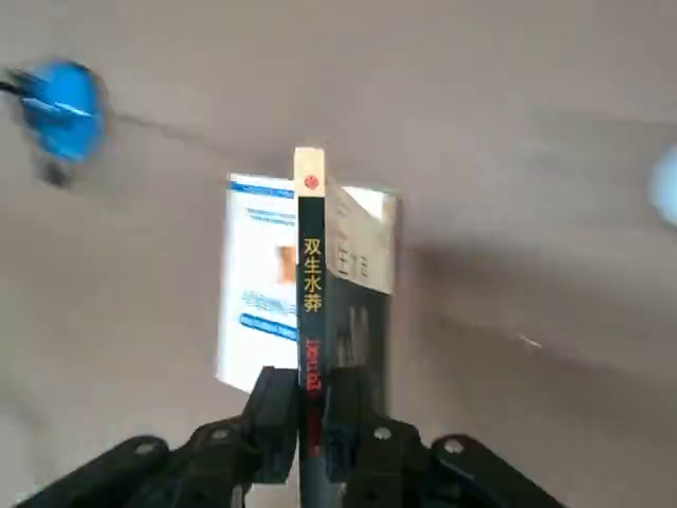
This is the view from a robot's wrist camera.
<question>Range to the spot at pixel x=580, y=389 (inches)?</question>
<answer>14.1</answer>
<question>What's the distance to the spot at pixel x=515, y=130 from the camera position (inches)?</question>
<answer>14.2</answer>
<question>Could you figure out which of the spot at pixel x=406, y=342 and the spot at pixel x=85, y=137 is farther away?</question>
<answer>spot at pixel x=85, y=137</answer>
<question>Which of the spot at pixel x=562, y=158 and the spot at pixel x=39, y=404 is at the front, depth-wise?</question>
<answer>spot at pixel x=562, y=158</answer>
<question>Depth to the spot at pixel x=135, y=337, please. In inches, please.</question>
<answer>23.6</answer>
<question>How far apart are the spot at pixel x=515, y=130 and the spot at pixel x=85, y=137 in real space, point to point (inches)?</question>
<answer>22.8</answer>
<question>What is the Euclidean distance between the spot at pixel x=406, y=342 and the spot at pixel x=135, y=337 (inches)?</question>
<answer>16.2</answer>
